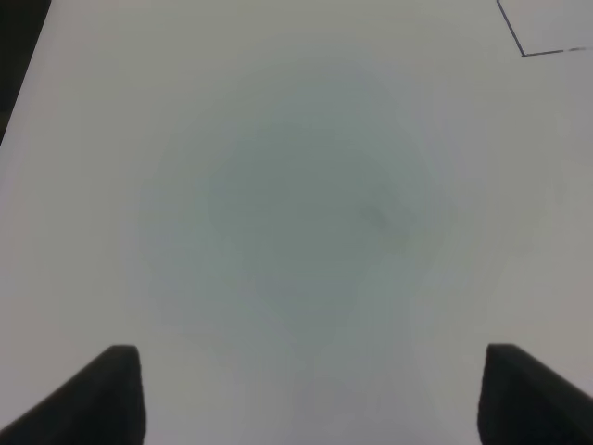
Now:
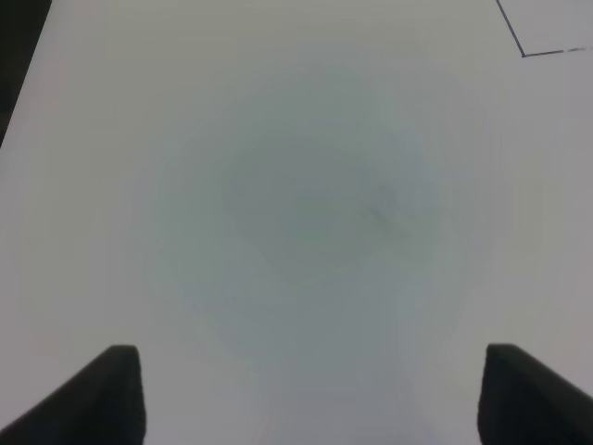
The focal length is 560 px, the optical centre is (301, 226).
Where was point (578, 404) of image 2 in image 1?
on the gripper
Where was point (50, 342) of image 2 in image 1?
[50, 341]
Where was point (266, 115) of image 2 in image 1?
[266, 114]
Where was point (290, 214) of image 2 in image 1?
[290, 213]
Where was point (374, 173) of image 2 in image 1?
[375, 173]
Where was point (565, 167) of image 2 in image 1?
[565, 167]
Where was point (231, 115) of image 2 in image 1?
[231, 114]
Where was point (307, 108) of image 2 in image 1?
[307, 108]
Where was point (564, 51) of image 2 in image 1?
[564, 51]
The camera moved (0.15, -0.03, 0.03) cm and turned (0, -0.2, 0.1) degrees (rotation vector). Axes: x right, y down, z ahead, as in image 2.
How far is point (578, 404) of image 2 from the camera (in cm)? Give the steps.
In image 1: it moves with the camera, so can't triangulate
Estimated depth ≈ 9.4 cm
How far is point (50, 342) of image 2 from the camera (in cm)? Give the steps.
In image 1: (50, 341)
Lens distortion: small
Corrected for the turn = (50, 341) rotated by (0, 0.2, -0.1) degrees = (53, 341)
Disparity in x = 53 − 50 = 3 px, too small to triangulate
Estimated depth ≈ 39.0 cm
